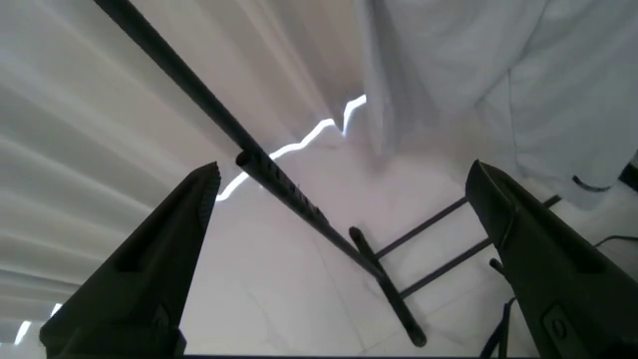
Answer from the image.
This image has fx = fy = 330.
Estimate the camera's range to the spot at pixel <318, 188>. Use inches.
The z-distance from the camera to the spot at pixel <318, 188> is 48.0in.
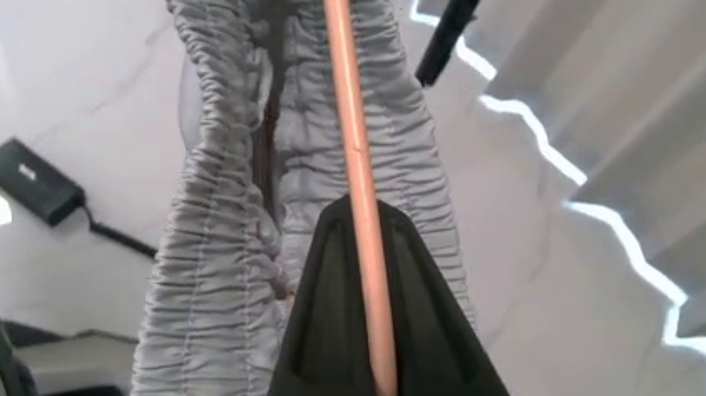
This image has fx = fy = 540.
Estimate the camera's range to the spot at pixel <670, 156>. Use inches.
The z-distance from the camera to the spot at pixel <670, 156> is 51.1in.
